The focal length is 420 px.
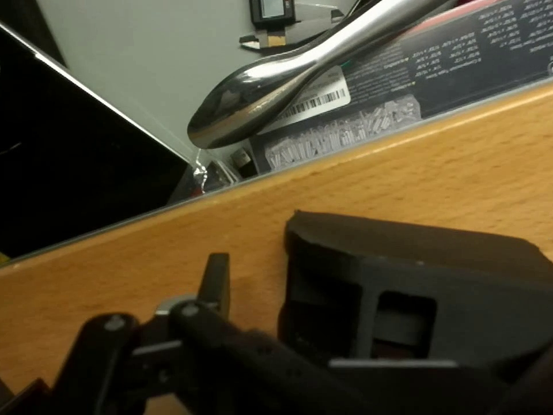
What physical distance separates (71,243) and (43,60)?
180mm

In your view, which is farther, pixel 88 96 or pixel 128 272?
pixel 88 96

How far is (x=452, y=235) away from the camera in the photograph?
0.492 ft

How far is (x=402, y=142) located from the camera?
16.0 cm

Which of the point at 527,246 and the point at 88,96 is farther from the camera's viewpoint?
the point at 88,96

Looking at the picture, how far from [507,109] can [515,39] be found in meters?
0.137

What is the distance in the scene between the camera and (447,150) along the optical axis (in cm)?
15.8

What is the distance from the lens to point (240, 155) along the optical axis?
295mm

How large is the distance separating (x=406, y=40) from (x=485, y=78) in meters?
0.053

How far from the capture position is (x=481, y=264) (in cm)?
12.6

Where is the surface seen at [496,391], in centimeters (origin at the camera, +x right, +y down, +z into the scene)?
(4.4, 3.7, 8.6)

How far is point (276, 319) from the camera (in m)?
0.182

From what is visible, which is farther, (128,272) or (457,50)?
(457,50)

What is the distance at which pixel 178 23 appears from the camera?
31.4 centimetres

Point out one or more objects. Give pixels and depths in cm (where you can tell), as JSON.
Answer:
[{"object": "black scale", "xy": [67, 144], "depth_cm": 30.8}, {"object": "chunky matte black block", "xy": [423, 300]}]

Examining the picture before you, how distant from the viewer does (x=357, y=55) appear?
26.1 cm

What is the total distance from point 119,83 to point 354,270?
0.276 m

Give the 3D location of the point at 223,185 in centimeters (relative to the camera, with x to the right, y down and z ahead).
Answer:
(-3.8, -1.6, 30.0)
